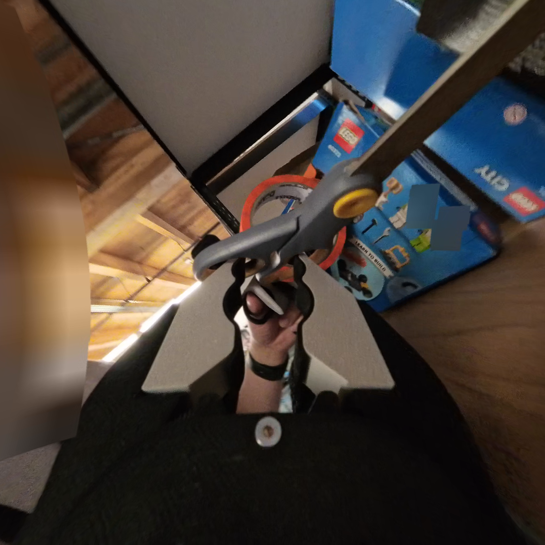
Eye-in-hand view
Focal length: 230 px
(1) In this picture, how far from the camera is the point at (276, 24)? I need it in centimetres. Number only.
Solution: 52.5
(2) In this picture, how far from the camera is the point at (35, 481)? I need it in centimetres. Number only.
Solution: 20.4
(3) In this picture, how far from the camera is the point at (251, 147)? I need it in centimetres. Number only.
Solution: 74.0
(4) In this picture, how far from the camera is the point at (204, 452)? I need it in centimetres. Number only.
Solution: 4.7
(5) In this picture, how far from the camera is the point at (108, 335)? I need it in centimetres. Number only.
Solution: 458.2
